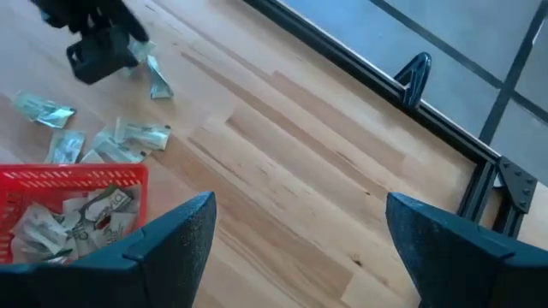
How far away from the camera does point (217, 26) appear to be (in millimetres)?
412

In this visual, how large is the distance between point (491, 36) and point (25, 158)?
2.281 meters

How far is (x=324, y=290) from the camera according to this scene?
0.322 metres

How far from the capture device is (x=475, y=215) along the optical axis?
14.45 inches

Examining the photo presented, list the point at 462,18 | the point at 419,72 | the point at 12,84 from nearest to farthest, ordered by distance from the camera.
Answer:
the point at 12,84 < the point at 419,72 < the point at 462,18

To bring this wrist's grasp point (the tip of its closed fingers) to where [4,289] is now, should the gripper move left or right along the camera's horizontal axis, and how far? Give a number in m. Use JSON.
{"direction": "left", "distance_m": 0.046}

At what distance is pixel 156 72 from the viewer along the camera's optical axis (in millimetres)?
370

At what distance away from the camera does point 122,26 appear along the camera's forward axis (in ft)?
0.989

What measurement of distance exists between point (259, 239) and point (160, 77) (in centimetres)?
24.7

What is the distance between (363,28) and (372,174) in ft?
4.166

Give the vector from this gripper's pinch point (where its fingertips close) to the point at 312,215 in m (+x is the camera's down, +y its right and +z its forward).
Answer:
(0.057, 0.032, 0.238)

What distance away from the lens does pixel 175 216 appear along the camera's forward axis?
0.274 ft

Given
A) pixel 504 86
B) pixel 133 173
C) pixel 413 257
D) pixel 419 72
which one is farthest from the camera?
pixel 504 86

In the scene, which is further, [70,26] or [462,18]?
[462,18]

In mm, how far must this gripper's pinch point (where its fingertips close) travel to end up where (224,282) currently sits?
243

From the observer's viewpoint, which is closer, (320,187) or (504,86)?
(320,187)

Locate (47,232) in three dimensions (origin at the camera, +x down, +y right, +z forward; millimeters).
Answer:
(78, -231, 275)

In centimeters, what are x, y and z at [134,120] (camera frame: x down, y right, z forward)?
(-4.3, -18.0, 34.7)

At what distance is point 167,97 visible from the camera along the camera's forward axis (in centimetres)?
36.3

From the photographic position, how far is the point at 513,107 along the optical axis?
1.564 metres

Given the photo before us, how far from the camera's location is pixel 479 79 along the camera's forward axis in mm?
1595

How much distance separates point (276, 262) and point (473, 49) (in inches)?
76.46

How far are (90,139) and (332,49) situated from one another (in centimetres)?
34.6

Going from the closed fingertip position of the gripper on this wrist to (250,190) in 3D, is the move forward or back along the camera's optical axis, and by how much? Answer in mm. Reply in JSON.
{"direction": "forward", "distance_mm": 235}

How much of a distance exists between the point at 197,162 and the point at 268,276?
0.159m

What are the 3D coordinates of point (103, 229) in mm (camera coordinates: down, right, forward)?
(79, -186, 292)

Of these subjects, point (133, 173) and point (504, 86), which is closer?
point (133, 173)
